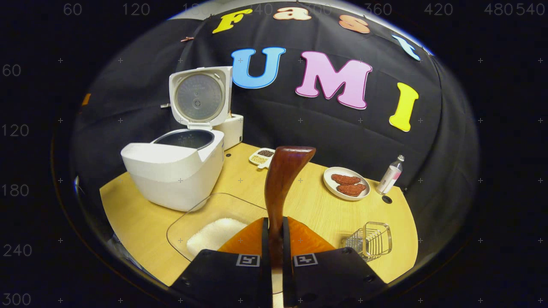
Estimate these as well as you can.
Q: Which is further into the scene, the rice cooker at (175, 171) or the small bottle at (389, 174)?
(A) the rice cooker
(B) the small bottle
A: B
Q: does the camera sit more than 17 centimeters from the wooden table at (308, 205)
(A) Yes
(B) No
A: A
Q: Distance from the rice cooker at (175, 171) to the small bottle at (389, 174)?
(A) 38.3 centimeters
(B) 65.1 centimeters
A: B
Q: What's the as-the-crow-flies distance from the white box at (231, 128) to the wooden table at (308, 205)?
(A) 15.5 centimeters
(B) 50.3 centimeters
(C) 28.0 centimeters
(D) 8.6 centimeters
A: B
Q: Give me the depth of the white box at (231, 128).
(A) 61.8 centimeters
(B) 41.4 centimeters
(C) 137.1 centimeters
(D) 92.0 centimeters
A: A
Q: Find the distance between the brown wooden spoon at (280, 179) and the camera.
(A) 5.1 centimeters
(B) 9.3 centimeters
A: B
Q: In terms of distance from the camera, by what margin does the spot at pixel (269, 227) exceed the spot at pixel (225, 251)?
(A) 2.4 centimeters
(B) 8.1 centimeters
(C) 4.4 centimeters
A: C
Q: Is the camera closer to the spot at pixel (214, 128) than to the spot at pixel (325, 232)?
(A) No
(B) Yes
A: A
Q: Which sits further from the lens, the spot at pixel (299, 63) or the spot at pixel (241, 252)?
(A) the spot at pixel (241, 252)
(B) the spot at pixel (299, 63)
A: B
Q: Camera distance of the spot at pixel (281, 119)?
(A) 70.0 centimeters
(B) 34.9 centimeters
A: A
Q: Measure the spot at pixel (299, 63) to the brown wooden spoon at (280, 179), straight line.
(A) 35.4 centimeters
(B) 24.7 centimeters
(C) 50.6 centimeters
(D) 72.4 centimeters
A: D
